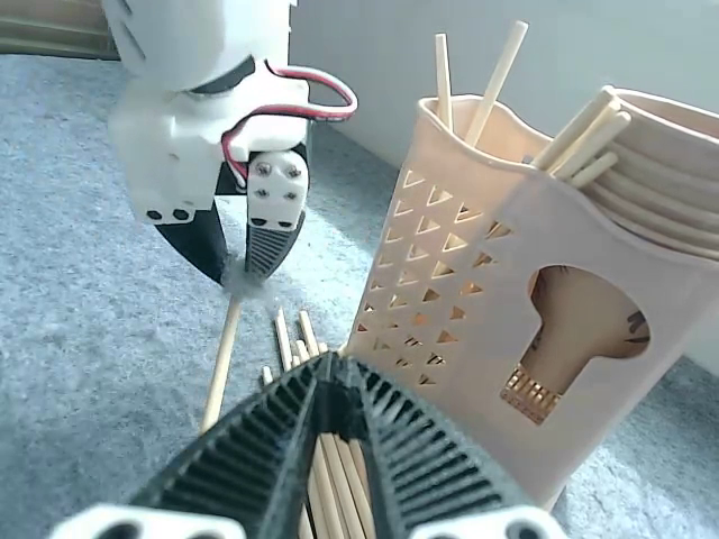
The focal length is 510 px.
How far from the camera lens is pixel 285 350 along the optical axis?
295 millimetres

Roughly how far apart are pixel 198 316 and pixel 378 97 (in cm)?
39.6

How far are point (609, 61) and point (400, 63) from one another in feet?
0.744

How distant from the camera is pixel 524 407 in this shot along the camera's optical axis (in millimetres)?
234

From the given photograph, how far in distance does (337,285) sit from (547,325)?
0.602ft

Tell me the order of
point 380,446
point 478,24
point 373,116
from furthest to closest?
point 373,116 → point 478,24 → point 380,446

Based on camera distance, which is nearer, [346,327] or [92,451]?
[92,451]

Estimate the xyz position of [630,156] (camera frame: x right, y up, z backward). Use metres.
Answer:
(0.087, 0.039, -0.173)

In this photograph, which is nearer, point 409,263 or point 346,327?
point 409,263

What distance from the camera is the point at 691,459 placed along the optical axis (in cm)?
32.7

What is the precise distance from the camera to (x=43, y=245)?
31.3cm

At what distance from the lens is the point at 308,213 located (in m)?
0.446

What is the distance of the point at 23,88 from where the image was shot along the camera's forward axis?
1.590 ft

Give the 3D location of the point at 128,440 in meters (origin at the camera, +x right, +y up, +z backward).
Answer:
(-0.109, -0.076, -0.227)

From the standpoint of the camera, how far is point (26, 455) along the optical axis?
208mm

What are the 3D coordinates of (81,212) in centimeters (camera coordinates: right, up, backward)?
(-20.2, 4.0, -35.2)

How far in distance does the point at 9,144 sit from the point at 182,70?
0.334m

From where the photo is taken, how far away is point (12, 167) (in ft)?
1.223

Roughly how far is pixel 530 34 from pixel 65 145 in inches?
16.47

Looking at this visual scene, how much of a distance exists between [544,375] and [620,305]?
0.050 m

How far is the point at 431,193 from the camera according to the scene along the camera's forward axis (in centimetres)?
22.8

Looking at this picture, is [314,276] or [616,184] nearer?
[616,184]

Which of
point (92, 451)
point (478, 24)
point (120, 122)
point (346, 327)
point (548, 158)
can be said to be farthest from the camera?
point (478, 24)
